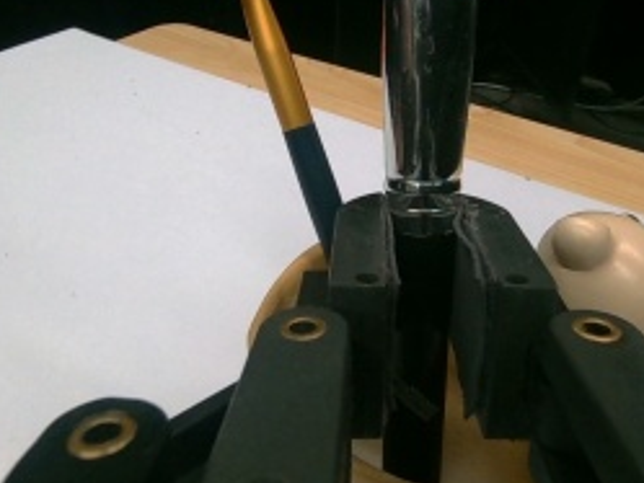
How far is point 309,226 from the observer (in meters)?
0.271

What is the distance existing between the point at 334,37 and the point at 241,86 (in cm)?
111.5

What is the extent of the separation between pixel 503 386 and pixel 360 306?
0.89 inches

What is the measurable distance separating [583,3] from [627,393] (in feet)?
5.298

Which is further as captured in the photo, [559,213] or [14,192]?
[14,192]

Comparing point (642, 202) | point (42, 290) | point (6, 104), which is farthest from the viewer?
point (6, 104)

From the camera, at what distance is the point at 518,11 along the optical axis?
1627mm

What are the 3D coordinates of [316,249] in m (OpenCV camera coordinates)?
(-0.001, 0.002, 0.127)

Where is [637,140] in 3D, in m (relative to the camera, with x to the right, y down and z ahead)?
(0.942, -0.301, 1.590)

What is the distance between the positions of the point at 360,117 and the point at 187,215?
148 mm

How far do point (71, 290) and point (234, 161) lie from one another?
11.2cm

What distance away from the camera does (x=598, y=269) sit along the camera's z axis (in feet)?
0.310

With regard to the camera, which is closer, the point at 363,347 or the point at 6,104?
the point at 363,347

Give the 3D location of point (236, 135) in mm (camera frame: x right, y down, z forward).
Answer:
(-50, -63, 341)

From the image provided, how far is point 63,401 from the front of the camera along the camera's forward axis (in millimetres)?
204

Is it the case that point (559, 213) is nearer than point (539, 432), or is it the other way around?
point (539, 432)

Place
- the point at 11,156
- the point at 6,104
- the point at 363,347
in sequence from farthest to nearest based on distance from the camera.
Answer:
the point at 6,104, the point at 11,156, the point at 363,347

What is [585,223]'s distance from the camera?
0.093 m

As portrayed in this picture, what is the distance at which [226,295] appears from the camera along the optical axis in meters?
0.238

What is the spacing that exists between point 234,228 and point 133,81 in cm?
19.3

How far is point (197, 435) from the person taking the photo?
68 mm

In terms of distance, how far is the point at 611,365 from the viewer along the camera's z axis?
0.060 meters

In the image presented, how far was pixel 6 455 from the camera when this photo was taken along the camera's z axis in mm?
189
